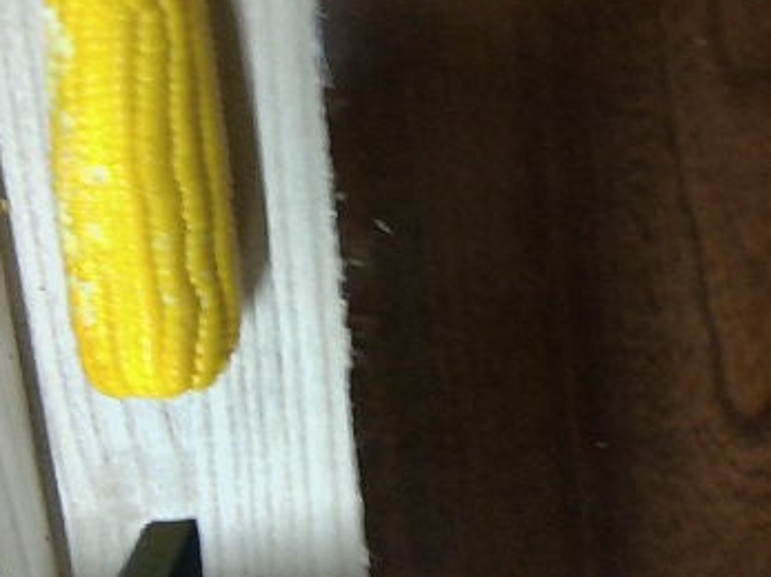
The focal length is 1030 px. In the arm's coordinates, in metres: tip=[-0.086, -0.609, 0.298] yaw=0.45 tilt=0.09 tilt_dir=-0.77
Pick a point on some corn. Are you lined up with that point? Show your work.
Corn: at (138, 129)
Going straight down, the gripper lands at: (470, 335)
Offset right in the image ≈ -0.087 m
Offset up in the image ≈ 0.045 m
Image right, in the arm's axes = (cos(yaw), sin(yaw)) = (cos(0.45), sin(0.45)) = (0.900, 0.435)
Image up, in the arm's axes = (-sin(yaw), cos(yaw)) = (-0.435, 0.900)
Move = offset right · image right + offset up · image up = -0.087 · (0.900, 0.435) + 0.045 · (-0.435, 0.900) = (-0.098, 0.003) m
Target = tip + move = (-0.086, -0.609) + (-0.098, 0.003) = (-0.184, -0.606) m
Length of the move = √((-0.098)² + 0.003²) = 0.098 m
Lined up (within 0.02 m)? 0.098 ≥ 0.02, so no
